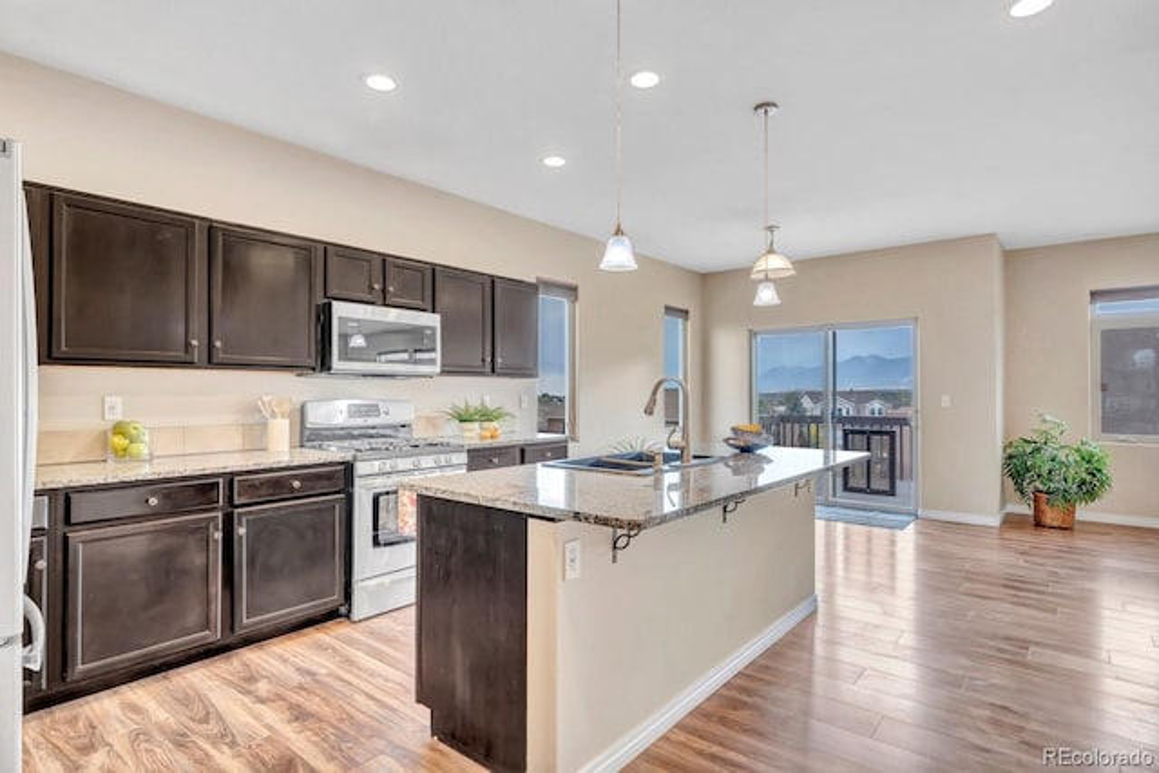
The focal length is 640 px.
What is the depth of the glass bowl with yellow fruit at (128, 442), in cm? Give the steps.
Edge pixels: (107, 439), (149, 439)
True size ≈ 19.1 cm
Size in the image = 149 − 107 = 42 px
Depth = focal length × true size / size in the image = 640 × 19.1 / 42 = 291.0 cm
